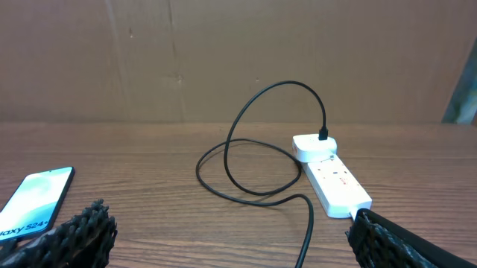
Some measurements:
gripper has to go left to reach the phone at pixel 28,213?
Yes.
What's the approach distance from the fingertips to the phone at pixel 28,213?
0.189 m ahead.
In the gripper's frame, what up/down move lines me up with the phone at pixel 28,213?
Shift 0.175 m down.
